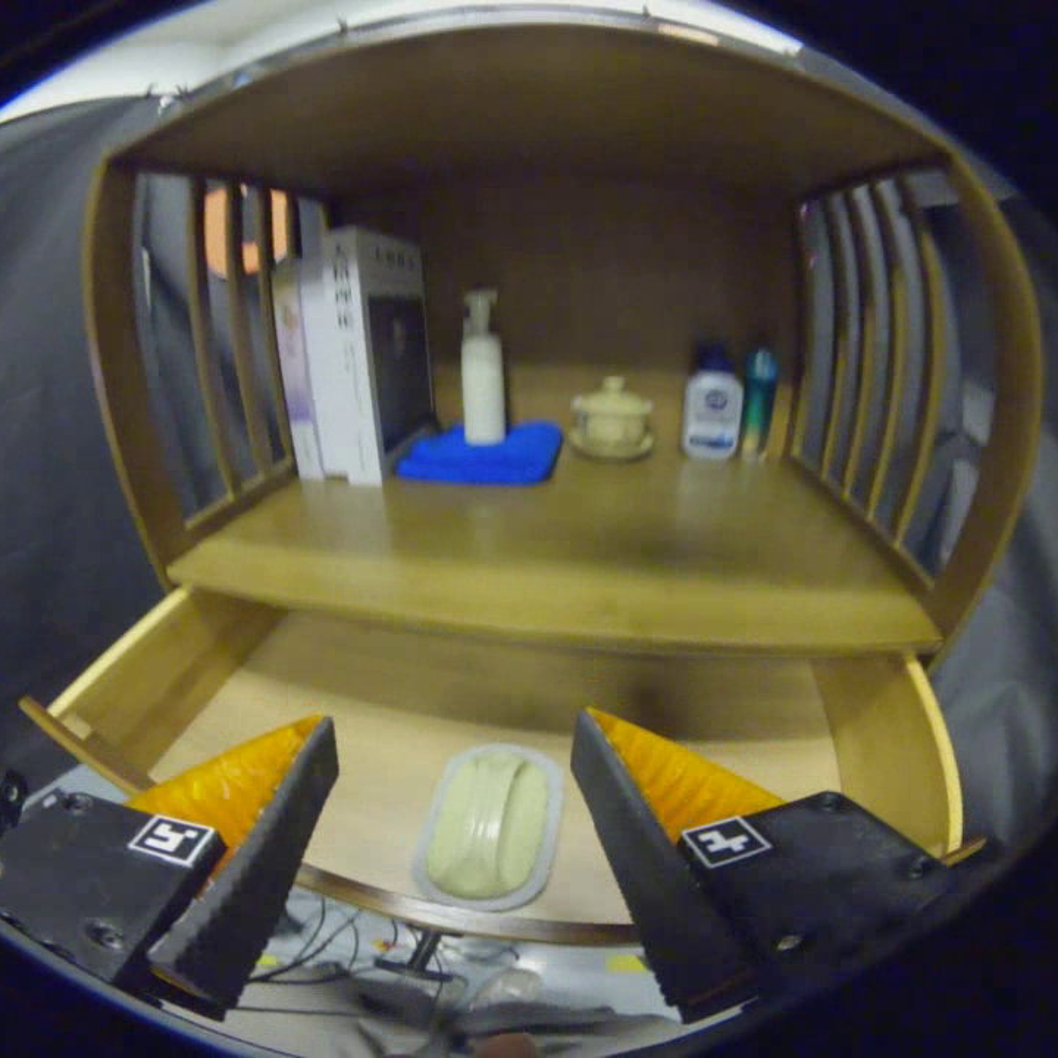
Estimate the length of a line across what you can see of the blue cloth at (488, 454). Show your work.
Physical span ~ 14.7 cm
Edges: (402, 459), (558, 451)
Span in the image = sqrt((558 - 402)**2 + (459 - 451)**2) = 156 px
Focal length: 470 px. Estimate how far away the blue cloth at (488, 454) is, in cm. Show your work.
Distance = focal length * physical span / span in the image = 470 * 14.7 / 156 = 44.3 cm
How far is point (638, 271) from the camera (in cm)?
39.9
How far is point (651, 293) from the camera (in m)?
0.409
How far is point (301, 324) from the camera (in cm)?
36.5
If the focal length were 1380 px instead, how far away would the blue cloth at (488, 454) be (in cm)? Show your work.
Distance = focal length * physical span / span in the image = 1380 * 14.7 / 156 = 130.0 cm
